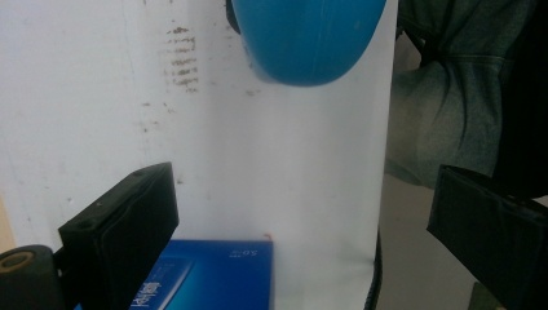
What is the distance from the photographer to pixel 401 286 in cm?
115.9

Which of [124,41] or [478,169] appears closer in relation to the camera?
[124,41]

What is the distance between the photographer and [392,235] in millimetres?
1103

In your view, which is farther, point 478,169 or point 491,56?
point 478,169

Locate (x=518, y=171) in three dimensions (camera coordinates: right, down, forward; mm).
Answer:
(367, 23, 417)

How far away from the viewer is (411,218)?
1.082 meters

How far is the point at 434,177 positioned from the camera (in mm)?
460

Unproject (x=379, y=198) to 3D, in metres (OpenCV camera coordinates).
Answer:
(0.134, 0.055, 0.357)

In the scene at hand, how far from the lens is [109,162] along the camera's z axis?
1.166 feet

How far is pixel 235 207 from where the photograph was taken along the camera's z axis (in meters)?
0.366

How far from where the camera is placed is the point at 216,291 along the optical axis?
0.946 feet

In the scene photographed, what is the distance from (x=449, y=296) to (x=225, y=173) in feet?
4.146

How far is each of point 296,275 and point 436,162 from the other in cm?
27.7

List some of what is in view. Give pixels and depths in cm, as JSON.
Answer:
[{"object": "blue box", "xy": [207, 277], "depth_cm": 30.9}, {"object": "bottle", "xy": [308, 39], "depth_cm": 8.8}]

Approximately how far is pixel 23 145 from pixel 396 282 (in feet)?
4.164

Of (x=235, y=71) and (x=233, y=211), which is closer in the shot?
(x=235, y=71)

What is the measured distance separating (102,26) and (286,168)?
266 mm

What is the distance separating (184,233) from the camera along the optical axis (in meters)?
0.379
